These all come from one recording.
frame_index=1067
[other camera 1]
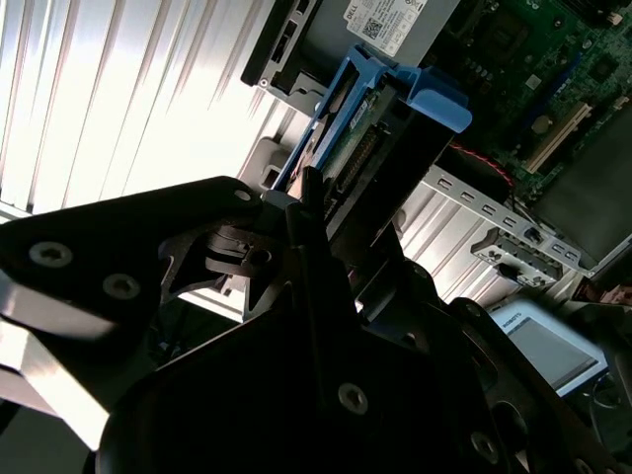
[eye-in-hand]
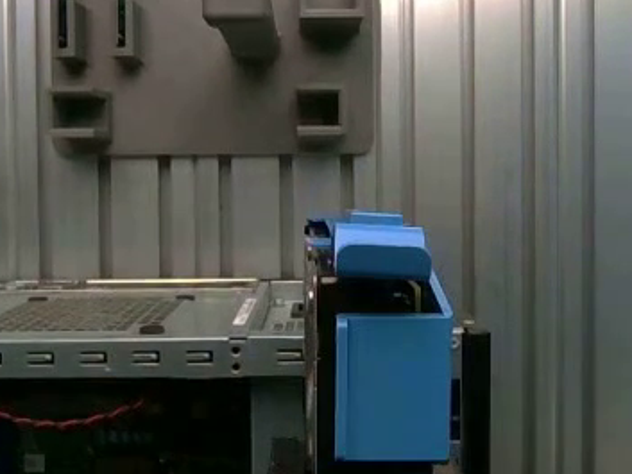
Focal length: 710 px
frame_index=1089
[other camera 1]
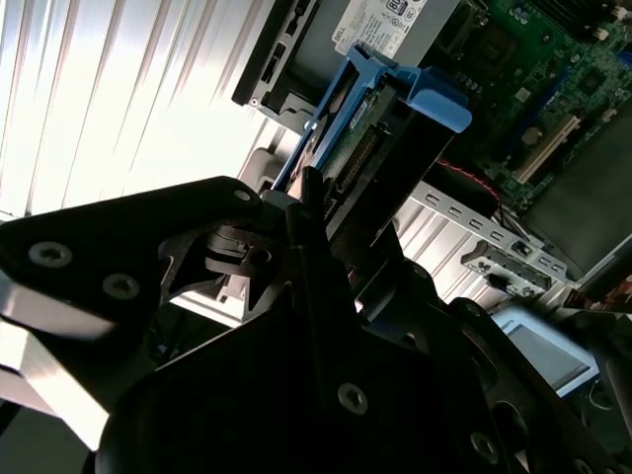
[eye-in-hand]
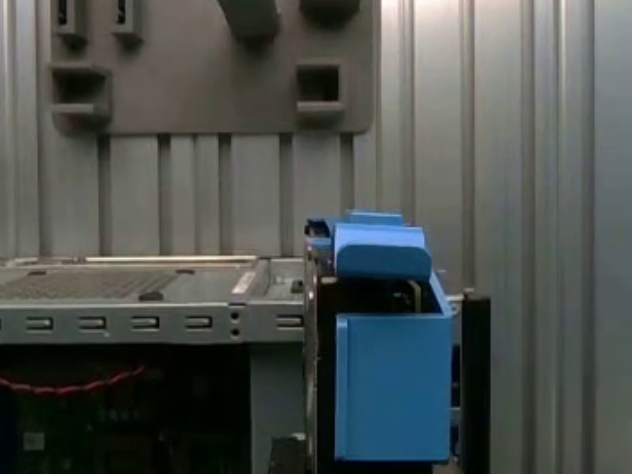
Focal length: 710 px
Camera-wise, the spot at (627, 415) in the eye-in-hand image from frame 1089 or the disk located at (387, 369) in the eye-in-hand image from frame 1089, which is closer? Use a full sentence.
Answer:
It looks like the disk located at (387, 369) in the eye-in-hand image from frame 1089 is nearer.
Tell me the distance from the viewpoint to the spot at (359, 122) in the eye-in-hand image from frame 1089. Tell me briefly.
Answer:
Depth: 45.6 centimetres.
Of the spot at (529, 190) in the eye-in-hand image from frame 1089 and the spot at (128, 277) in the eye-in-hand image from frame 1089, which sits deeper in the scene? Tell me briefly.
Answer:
The spot at (529, 190) in the eye-in-hand image from frame 1089.
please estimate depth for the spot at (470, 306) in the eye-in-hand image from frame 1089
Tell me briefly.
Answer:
Its depth is about 29.5 centimetres.
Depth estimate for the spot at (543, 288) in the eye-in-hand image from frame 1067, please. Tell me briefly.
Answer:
Looks like 46.9 centimetres.
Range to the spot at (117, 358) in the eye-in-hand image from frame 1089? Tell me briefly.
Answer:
That's 44.8 centimetres.
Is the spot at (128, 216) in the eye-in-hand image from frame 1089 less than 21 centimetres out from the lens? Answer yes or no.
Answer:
No.
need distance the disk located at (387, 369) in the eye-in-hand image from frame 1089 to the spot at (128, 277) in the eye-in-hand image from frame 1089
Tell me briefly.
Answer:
27.1 centimetres or so.
